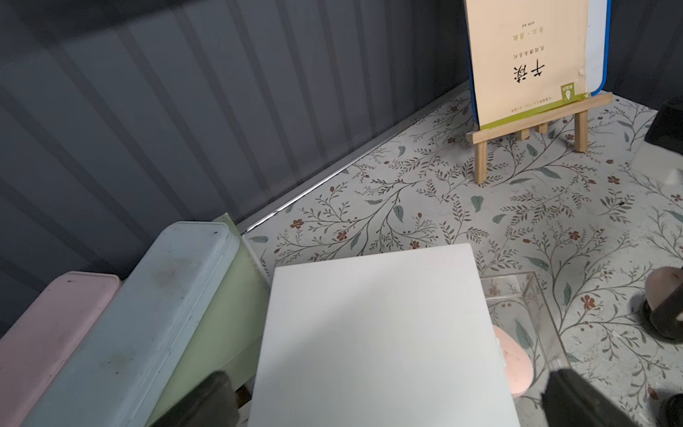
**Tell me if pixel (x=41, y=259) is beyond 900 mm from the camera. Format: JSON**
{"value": false}

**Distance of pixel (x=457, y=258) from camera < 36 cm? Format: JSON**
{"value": true}

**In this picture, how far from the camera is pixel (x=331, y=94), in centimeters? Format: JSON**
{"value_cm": 52.5}

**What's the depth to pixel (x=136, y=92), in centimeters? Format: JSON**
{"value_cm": 38.9}

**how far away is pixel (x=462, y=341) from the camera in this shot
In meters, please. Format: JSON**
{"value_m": 0.214}

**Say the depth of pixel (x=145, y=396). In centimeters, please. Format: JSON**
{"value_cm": 28.2}

